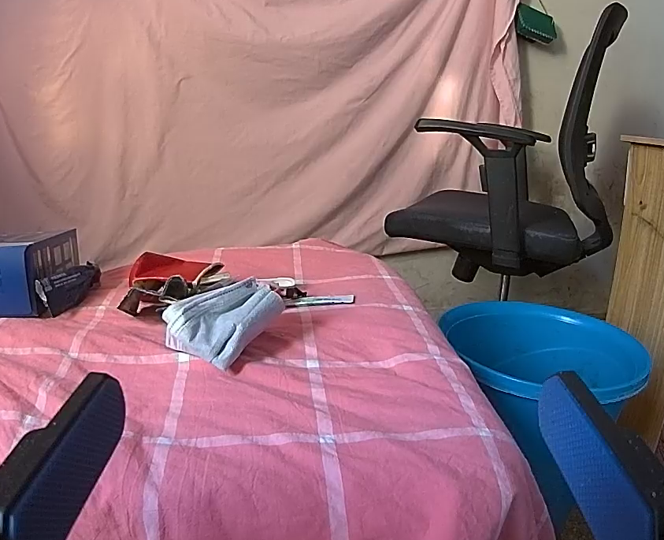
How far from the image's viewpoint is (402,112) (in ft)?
4.564

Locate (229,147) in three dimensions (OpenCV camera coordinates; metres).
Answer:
(-0.306, -0.363, 1.388)

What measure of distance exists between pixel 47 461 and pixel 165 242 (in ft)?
4.747

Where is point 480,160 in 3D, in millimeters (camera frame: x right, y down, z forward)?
(471, -344, 1455)

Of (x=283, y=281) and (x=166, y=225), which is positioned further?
(x=166, y=225)

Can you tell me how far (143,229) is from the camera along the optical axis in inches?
55.68

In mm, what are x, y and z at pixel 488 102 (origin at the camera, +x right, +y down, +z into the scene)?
(499, -526, 1408)

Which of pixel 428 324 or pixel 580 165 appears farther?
pixel 580 165

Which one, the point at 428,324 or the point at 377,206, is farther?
the point at 377,206

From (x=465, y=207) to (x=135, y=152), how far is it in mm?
969

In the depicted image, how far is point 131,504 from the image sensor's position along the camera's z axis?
233 mm

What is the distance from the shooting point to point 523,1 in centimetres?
134.4

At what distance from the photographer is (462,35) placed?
1344mm

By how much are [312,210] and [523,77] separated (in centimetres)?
83.6

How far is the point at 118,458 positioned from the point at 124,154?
128.6 cm

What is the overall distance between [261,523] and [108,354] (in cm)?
21.9

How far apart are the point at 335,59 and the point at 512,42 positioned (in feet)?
1.851

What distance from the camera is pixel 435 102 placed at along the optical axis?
1.397 m

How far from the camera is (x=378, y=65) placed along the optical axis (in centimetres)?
137.0

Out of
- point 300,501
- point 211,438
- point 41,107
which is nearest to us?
point 300,501

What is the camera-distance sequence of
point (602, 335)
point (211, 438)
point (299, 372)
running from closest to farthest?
point (211, 438)
point (299, 372)
point (602, 335)

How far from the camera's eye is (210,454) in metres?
0.268

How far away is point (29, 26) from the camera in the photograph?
3.825 feet
